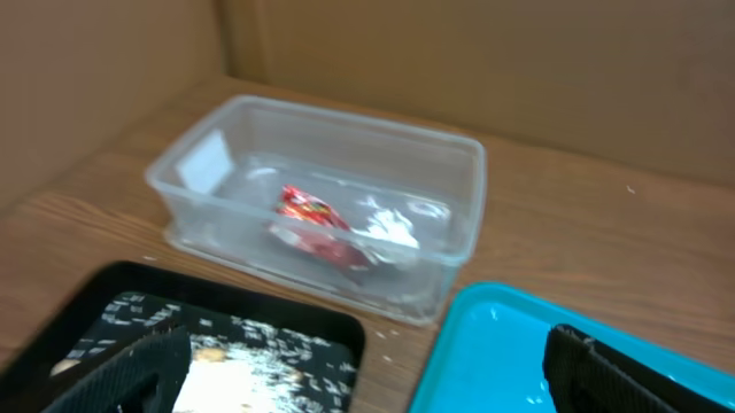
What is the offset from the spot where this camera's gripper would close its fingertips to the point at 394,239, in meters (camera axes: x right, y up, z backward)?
(0.027, 0.002, -0.280)

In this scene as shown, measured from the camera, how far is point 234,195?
483mm

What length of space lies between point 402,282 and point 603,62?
0.424 m

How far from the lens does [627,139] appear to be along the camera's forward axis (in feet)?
1.838

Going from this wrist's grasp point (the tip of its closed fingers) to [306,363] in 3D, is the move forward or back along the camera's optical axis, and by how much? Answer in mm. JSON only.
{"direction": "forward", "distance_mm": 239}

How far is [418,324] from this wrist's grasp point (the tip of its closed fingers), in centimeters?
28.6

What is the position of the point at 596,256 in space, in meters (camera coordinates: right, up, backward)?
(0.275, -0.059, -0.447)

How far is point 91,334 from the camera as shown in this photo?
343 mm

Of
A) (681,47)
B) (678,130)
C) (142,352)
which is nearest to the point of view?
(142,352)

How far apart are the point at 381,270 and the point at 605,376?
284mm

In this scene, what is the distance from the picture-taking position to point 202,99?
677 millimetres

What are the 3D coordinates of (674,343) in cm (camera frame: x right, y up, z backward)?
(30.6, -13.6, -36.9)

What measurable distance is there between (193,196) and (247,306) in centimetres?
11.4

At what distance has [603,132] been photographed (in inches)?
22.32

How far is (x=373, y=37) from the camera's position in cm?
60.2

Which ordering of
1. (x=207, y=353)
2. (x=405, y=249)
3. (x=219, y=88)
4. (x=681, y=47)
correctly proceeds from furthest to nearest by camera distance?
(x=219, y=88) > (x=681, y=47) > (x=207, y=353) > (x=405, y=249)

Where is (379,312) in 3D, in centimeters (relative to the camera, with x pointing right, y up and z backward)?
(1.1, -10.4, -36.9)

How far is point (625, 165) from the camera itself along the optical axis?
58.5 centimetres

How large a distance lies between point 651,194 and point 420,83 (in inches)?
15.13

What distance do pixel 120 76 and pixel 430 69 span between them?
18.89 inches

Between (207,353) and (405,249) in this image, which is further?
(207,353)

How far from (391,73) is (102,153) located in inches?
18.33

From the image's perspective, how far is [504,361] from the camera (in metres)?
0.344

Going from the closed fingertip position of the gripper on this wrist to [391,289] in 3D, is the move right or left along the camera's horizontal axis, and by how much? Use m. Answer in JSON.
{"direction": "right", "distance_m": 0.023}

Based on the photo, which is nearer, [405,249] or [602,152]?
[405,249]

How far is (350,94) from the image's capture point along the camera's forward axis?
26.92 inches

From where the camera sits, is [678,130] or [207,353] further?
[678,130]
